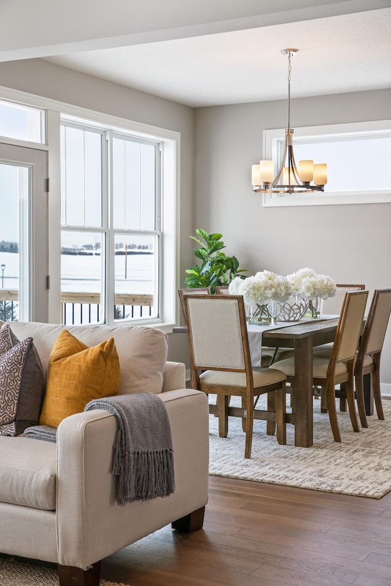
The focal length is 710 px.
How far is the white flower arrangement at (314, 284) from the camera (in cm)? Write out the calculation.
Edge pixels: (289, 284), (335, 284)
Real span ≈ 33.8 cm
Span in pixels = 335 - 289 = 46 px
Distance from the camera = focal length × real span / span in pixels = 710 × 33.8 / 46 = 521.7 cm
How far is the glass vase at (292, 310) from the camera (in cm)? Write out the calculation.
Edge pixels: (276, 308), (308, 308)
Real span ≈ 23.2 cm
Span in pixels = 308 - 276 = 32 px
Distance from the camera = focal length × real span / span in pixels = 710 × 23.2 / 32 = 514.8 cm
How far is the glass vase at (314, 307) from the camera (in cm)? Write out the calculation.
Edge pixels: (313, 298), (314, 318)
Real span ≈ 16.2 cm
Span in pixels = √((314 - 313)² + (318 - 298)²) = 20 px
Distance from the camera = focal length × real span / span in pixels = 710 × 16.2 / 20 = 575.1 cm
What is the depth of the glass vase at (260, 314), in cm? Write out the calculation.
Edge pixels: (248, 319), (272, 319)
Real span ≈ 16.8 cm
Span in pixels = 272 - 248 = 24 px
Distance from the camera = focal length × real span / span in pixels = 710 × 16.8 / 24 = 497.0 cm
